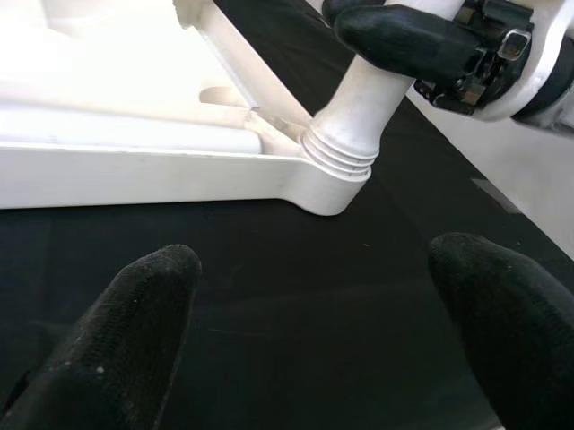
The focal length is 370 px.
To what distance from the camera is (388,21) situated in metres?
0.16

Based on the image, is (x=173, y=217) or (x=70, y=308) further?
(x=173, y=217)

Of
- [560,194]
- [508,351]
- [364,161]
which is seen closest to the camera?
[508,351]

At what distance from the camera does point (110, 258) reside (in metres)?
0.17

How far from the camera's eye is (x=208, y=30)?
379 mm

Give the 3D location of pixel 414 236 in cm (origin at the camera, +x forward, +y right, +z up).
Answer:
(28.3, 9.7, -1.6)

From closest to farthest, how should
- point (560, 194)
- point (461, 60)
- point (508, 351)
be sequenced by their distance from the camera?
point (508, 351), point (461, 60), point (560, 194)

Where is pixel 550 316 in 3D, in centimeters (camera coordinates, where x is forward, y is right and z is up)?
(6.2, 4.5, -1.7)

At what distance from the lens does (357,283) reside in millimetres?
220

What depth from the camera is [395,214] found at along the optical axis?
11.64 inches

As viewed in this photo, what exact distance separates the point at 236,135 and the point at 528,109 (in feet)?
0.53

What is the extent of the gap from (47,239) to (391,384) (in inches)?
6.86

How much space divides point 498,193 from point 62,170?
430mm

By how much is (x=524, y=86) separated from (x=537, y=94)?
13mm

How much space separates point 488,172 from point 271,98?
11.39 inches

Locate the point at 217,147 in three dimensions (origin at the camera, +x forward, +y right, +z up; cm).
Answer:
(21.0, -4.1, 3.9)

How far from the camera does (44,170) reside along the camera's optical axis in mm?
162

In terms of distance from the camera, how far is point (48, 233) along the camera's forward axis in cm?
16.4

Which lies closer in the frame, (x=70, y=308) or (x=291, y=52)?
(x=70, y=308)

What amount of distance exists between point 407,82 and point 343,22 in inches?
2.04

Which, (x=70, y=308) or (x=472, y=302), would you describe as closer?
(x=472, y=302)

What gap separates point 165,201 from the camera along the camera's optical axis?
0.20 m

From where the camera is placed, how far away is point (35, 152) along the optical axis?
157 millimetres
